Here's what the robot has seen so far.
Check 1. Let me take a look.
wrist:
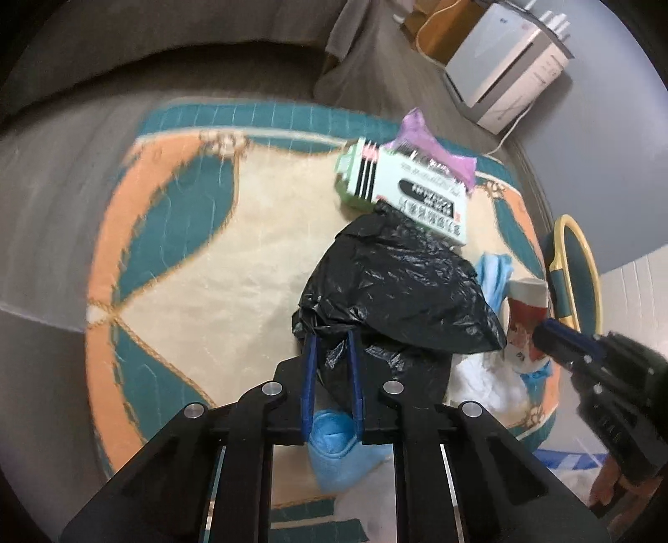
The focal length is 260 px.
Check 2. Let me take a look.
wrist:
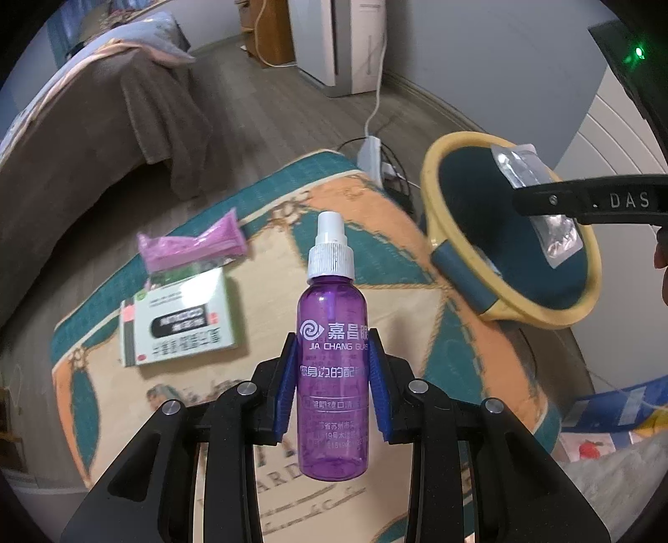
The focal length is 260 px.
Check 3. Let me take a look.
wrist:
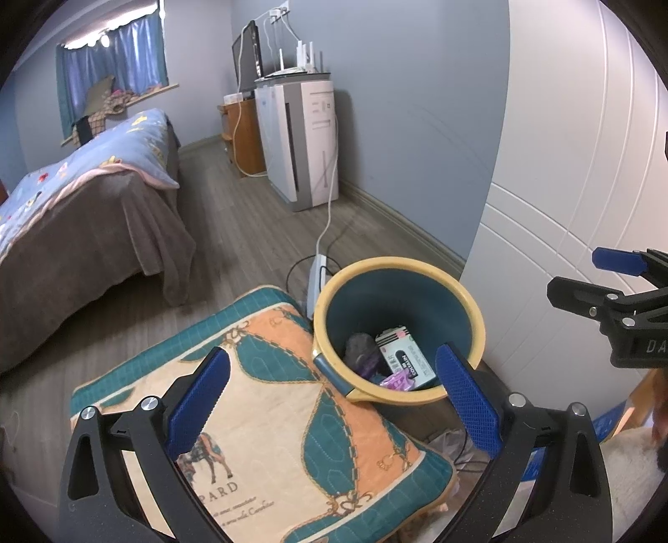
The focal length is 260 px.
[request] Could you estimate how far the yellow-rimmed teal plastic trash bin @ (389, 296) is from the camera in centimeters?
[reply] 48.4 cm
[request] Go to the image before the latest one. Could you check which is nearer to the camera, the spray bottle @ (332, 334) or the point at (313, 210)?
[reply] The spray bottle @ (332, 334)
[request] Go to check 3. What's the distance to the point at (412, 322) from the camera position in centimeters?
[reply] 51.3 cm
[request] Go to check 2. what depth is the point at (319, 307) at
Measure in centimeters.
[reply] 10.4 cm
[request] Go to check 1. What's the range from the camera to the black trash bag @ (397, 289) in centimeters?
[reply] 14.0 cm
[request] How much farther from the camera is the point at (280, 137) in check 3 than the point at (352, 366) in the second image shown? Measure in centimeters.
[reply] 78.7 cm
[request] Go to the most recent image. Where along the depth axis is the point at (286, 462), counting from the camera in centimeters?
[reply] 24.6 cm
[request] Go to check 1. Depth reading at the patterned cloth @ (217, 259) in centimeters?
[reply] 17.0 cm
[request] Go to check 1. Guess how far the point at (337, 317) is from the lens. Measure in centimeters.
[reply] 12.4 cm
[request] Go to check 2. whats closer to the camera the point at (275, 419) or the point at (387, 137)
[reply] The point at (275, 419)
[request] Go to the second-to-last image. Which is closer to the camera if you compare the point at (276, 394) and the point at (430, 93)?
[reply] The point at (276, 394)
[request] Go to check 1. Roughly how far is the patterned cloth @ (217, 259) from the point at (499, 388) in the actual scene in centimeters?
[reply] 25.6 cm
